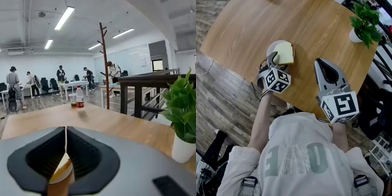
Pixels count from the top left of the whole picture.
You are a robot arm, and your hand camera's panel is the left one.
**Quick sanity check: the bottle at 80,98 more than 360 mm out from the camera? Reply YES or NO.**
YES

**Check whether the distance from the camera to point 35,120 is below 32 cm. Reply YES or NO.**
NO

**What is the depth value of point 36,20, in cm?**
227.7 cm

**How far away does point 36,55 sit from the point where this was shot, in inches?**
172.6 in

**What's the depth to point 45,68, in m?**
4.940 m

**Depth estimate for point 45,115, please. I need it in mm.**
707 mm

